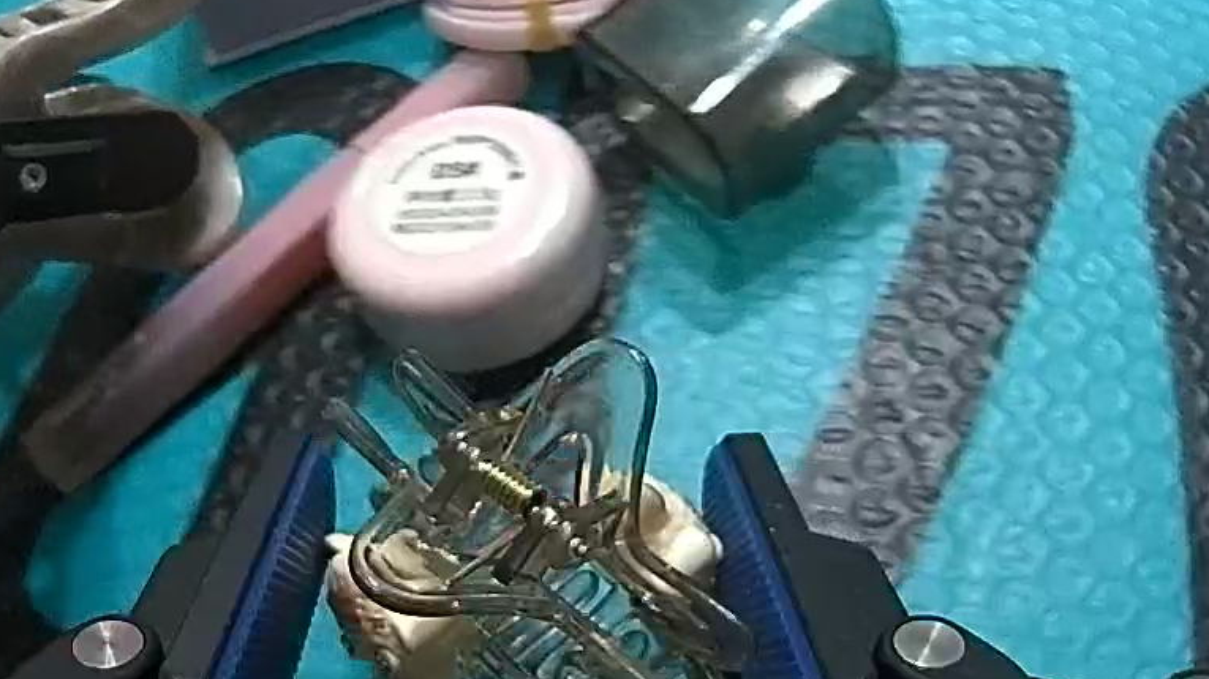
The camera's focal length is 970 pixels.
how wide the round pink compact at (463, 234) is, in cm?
4.7 cm
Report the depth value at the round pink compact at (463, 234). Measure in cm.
16.4 cm
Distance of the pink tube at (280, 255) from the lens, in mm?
185 mm
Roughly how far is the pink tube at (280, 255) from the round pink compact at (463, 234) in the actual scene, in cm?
4.3 cm
